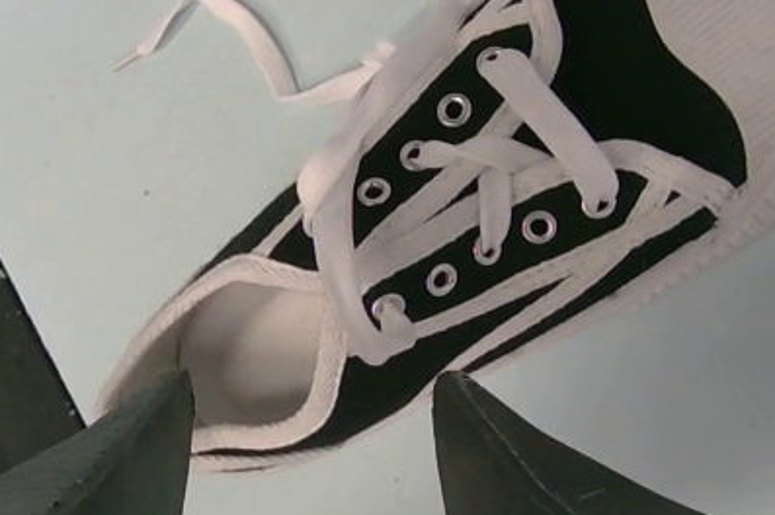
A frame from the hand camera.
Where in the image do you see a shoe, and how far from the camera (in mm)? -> (x=543, y=176), 193 millimetres
